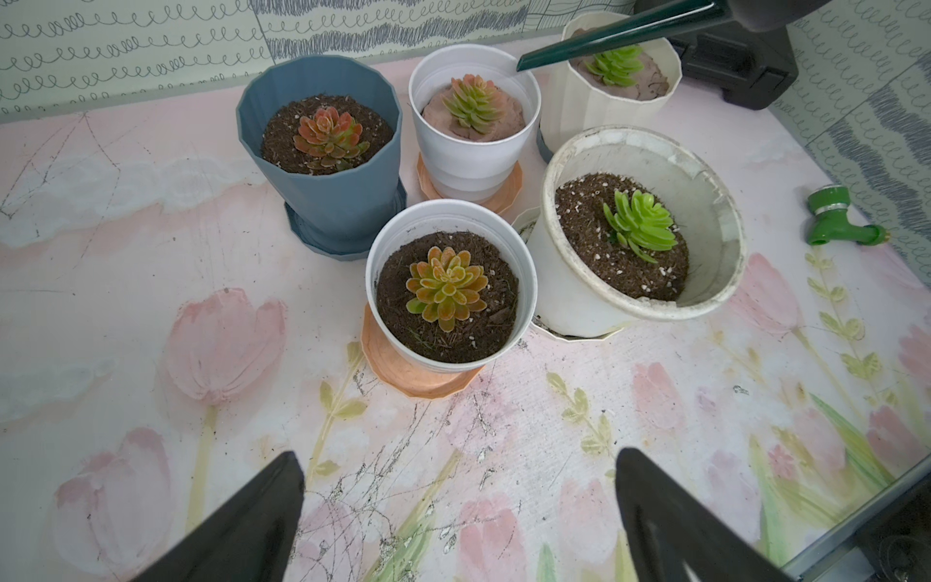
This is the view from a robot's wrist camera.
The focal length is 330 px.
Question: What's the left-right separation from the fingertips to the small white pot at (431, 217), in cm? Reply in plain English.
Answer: Relative to the jaws, the side-to-side position of the small white pot at (431, 217) is 2.4 centimeters left.

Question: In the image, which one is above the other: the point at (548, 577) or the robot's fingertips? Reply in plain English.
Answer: The robot's fingertips appear above the point at (548, 577) in the image.

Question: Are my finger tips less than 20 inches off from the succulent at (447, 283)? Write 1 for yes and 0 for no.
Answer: 1

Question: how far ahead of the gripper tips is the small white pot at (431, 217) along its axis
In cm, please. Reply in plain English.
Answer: The forward distance from the fingertips along the gripper's pointing direction to the small white pot at (431, 217) is 21.1 centimeters.

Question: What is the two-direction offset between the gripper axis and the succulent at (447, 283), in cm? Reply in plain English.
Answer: The in-plane displacement from the gripper axis to the succulent at (447, 283) amounts to 0.9 centimeters left and 2.2 centimeters down.

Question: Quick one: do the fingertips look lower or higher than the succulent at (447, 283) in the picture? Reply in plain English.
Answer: The fingertips are lower in the picture.

